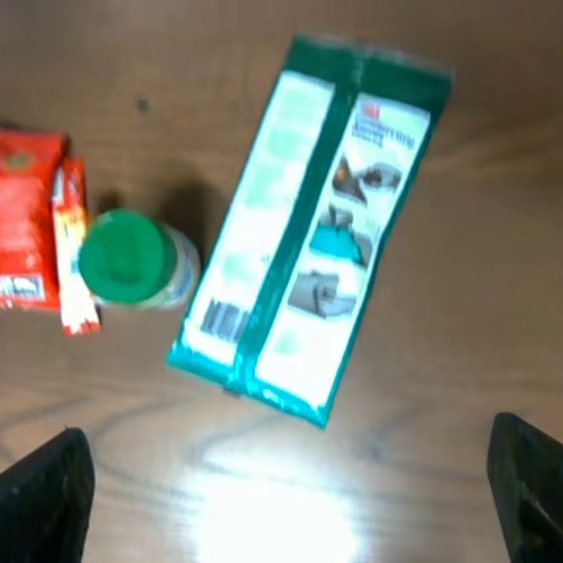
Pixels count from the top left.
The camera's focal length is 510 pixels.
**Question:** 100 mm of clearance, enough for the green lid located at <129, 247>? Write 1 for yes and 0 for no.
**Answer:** 1

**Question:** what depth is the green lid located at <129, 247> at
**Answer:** 13.8 in.

